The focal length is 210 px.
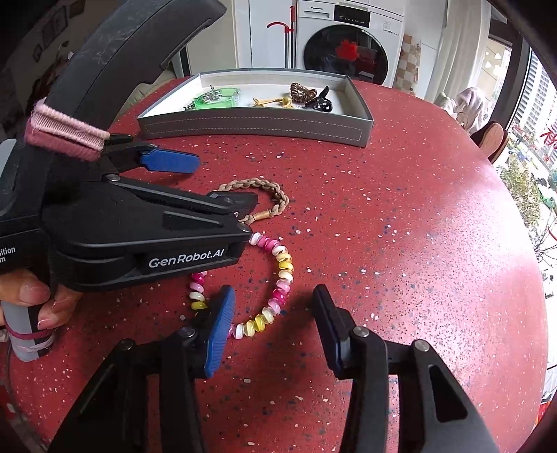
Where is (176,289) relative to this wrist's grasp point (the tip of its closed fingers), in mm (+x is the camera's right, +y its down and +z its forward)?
(-66, -2, 2)

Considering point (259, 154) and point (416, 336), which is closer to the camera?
point (416, 336)

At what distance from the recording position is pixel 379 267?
5.44 inches

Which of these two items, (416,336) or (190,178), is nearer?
(416,336)

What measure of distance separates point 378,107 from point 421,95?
1273 mm

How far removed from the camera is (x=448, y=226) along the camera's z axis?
15.7 cm

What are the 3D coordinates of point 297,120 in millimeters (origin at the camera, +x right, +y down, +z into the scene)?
(26, -123, 200)

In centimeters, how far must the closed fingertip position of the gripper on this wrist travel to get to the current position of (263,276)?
1.5

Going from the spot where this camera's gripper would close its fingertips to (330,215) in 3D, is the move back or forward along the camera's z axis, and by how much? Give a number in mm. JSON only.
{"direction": "forward", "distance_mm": 33}

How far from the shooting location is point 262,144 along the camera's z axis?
215mm

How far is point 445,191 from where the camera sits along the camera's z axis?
0.599 ft

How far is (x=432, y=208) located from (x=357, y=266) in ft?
0.381

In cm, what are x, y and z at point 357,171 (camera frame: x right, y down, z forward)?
(8.2, -6.5, 19.1)

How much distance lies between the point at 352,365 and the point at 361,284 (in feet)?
0.245

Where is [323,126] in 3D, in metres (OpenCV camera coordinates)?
(0.053, -0.118, 0.201)

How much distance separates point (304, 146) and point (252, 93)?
0.593 feet

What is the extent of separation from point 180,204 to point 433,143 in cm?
35.7

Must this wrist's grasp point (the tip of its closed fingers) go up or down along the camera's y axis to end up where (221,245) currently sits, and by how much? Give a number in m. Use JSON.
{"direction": "up", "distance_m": 0.033}

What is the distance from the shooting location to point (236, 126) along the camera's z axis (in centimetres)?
21.5

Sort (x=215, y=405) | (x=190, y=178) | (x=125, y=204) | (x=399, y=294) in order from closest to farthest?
(x=125, y=204) < (x=215, y=405) < (x=399, y=294) < (x=190, y=178)

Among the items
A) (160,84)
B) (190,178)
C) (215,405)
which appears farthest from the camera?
(160,84)

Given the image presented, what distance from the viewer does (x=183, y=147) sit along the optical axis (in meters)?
0.219

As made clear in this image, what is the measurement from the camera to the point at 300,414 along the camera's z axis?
0.090 m

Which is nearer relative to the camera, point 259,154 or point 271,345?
point 271,345

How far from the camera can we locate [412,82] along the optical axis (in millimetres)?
856

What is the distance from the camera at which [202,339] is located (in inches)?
2.91

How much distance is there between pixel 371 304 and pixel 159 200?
137 millimetres
